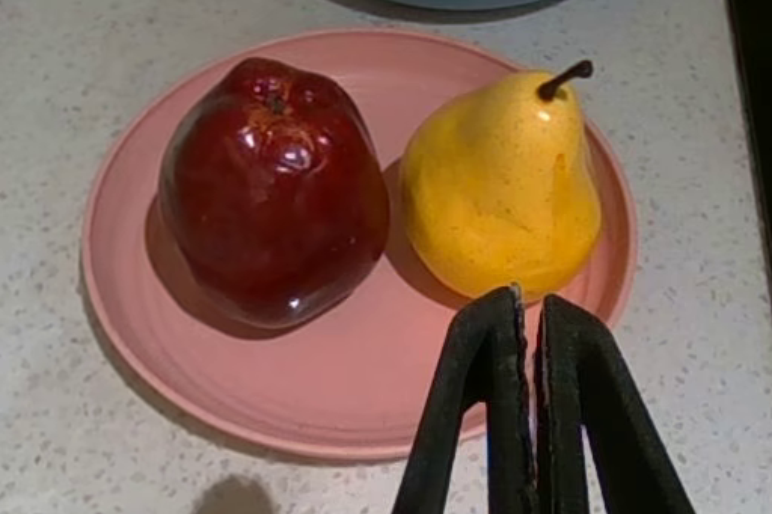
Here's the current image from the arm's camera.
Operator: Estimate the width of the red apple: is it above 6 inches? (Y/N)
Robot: N
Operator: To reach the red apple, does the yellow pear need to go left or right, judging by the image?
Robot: Left
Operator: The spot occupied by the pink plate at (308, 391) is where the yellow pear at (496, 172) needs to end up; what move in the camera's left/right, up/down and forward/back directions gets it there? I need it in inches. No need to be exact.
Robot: 2 inches left, 3 inches down, 1 inch forward
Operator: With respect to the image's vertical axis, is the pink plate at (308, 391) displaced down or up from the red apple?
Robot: Down
